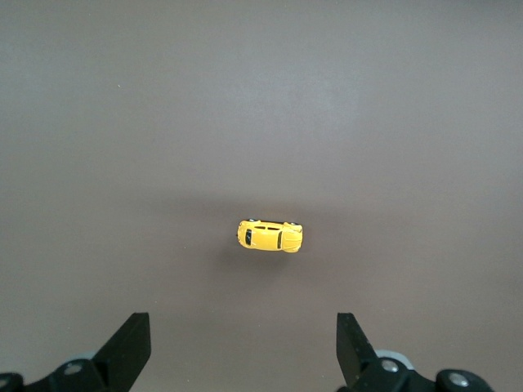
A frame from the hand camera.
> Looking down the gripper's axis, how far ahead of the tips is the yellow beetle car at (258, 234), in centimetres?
Looks like 33.4 cm.
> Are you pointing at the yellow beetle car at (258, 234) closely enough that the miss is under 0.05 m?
yes
